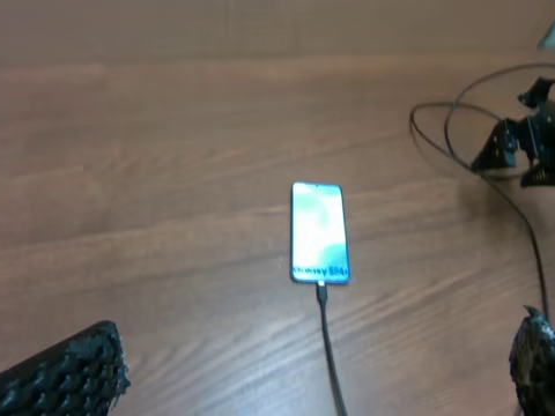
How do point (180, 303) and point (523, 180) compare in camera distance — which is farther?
point (523, 180)

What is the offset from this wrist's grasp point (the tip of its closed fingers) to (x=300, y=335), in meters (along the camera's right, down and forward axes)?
(0.020, 0.114, 0.339)

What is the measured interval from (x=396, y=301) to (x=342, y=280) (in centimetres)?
7.4

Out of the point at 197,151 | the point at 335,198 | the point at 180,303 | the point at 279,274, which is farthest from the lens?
the point at 197,151

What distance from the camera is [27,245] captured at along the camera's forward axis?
0.47 metres

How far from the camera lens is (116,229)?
49.3cm

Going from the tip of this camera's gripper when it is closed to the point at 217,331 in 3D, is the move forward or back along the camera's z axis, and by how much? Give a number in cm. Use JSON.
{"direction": "forward", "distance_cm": 33.4}

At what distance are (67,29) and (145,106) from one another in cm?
18.0

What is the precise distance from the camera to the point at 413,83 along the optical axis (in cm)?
76.2

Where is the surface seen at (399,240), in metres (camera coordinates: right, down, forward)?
(0.175, 0.047, 0.526)

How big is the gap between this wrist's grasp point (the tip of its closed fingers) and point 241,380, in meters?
0.34

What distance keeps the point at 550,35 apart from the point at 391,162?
2.300 ft

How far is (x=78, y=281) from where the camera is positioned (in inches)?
17.67

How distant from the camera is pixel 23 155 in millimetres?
549

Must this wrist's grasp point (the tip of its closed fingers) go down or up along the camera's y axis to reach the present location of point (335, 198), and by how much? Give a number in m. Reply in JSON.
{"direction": "up", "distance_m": 0.048}

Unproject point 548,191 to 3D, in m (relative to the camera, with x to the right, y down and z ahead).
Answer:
(0.475, -0.030, 0.618)

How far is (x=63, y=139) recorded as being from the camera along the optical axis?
0.57 metres

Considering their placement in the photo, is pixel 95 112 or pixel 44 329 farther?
pixel 95 112

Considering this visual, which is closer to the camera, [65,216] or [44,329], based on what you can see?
[44,329]

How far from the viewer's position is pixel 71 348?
0.254ft

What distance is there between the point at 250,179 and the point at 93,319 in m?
0.27

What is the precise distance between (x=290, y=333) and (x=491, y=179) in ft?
1.46

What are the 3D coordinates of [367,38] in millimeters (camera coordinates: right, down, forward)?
(192, -361, 787)

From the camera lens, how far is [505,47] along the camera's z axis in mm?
904

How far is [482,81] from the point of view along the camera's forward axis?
2.628 feet

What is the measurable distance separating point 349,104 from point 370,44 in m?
0.20

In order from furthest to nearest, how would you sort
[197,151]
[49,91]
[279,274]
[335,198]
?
1. [49,91]
2. [197,151]
3. [335,198]
4. [279,274]
